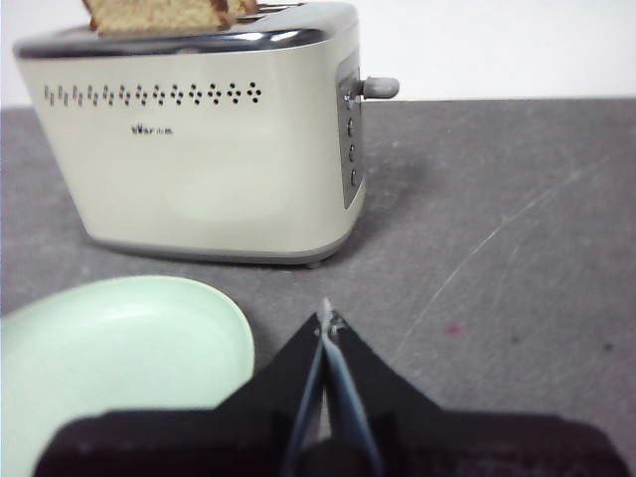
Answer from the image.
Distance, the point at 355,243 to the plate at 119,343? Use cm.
20.0 cm

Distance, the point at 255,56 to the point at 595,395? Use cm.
27.5 cm

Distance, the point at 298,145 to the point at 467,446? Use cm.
26.8 cm

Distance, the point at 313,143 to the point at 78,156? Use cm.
18.7 cm

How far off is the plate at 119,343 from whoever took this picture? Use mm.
307 mm

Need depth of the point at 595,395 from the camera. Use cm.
24.8 cm

